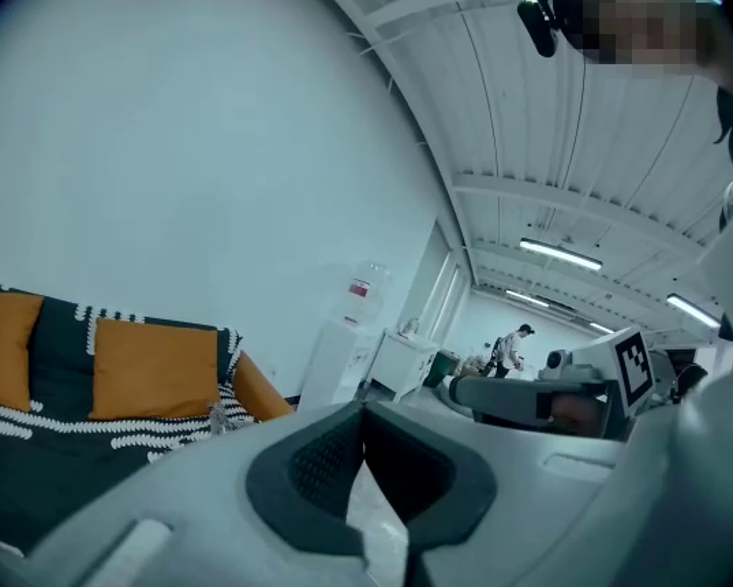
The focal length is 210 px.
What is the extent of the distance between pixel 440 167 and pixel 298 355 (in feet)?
7.90

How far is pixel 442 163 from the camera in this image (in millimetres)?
1996

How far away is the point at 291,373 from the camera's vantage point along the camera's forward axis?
142.6 centimetres

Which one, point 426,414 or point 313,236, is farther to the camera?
point 313,236

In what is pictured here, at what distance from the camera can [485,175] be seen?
2095mm

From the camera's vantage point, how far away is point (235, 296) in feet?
3.19

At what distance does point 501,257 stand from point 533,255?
0.61m

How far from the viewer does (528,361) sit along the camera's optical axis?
482.1cm

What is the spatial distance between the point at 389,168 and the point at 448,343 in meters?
4.99

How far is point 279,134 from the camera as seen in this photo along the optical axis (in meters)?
0.88

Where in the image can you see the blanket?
(10, 441)

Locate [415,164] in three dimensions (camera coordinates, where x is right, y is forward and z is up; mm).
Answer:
(502, 1899, 1323)

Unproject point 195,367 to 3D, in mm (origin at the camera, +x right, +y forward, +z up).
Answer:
(-707, 674, -303)

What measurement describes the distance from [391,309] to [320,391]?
128.1 cm

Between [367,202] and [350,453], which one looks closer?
[350,453]

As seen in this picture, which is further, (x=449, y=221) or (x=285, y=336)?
(x=449, y=221)

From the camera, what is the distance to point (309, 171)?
3.564 feet

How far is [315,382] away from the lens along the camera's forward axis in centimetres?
142.0
